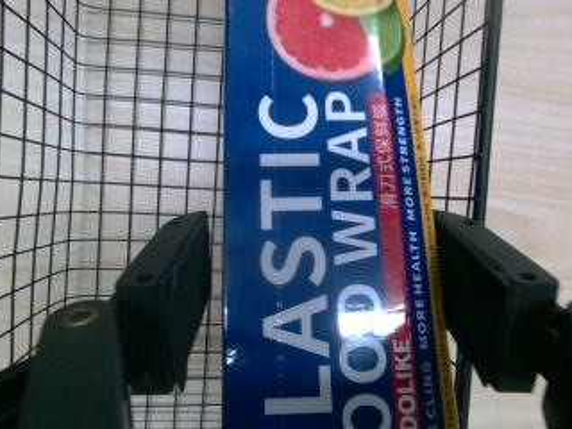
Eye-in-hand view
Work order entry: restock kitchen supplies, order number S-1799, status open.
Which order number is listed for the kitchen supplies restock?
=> S-1799
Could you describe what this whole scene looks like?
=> A long blue box of plastic food wrap, decorated with citrus fruit, stands out in the middle of the view between two black gripper fingers. Behind it is a black wire mesh basket, and a pale wood-grain surface shows around and through the mesh.
The spot at (x=88, y=279): less than 3 inches from camera? (yes/no)
=> No
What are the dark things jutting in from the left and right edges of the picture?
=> The gripper's black fingers
Tell me: the spot at (x=156, y=38) or the blue plastic wrap box at (x=322, y=222), which is nearer the camera?
=> The blue plastic wrap box at (x=322, y=222)
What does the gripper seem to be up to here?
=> Picking up or placing a food wrap box at a wire basket
